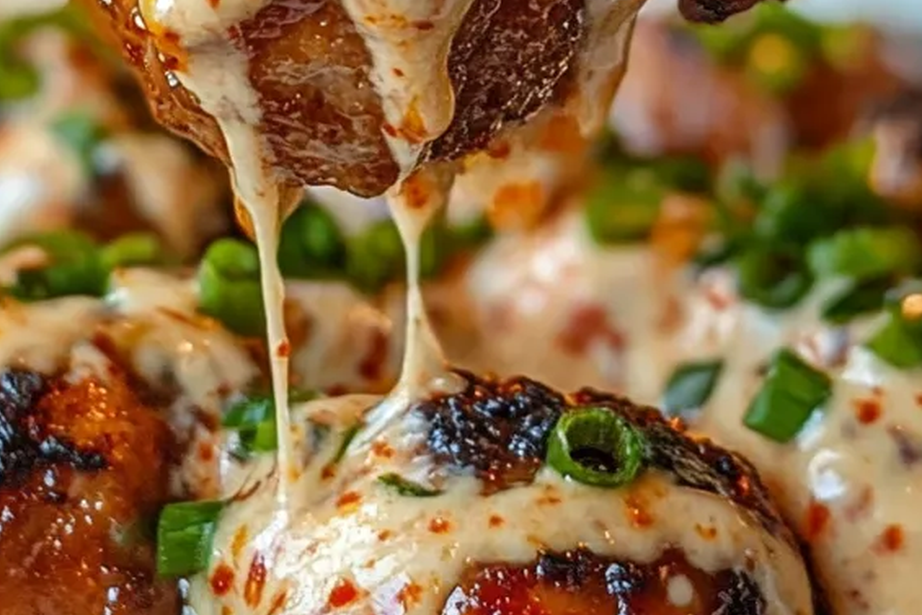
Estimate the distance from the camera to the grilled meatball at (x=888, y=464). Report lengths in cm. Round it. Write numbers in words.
twenty-one centimetres
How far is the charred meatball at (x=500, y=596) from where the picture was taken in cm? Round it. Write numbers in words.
nineteen centimetres
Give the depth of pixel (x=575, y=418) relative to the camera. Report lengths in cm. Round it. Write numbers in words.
twenty centimetres
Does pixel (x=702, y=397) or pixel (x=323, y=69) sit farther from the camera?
pixel (x=702, y=397)
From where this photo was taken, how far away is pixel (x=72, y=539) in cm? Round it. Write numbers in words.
twenty centimetres
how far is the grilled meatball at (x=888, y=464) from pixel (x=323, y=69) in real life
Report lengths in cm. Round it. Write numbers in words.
five centimetres
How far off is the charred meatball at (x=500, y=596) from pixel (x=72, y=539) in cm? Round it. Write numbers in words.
three centimetres
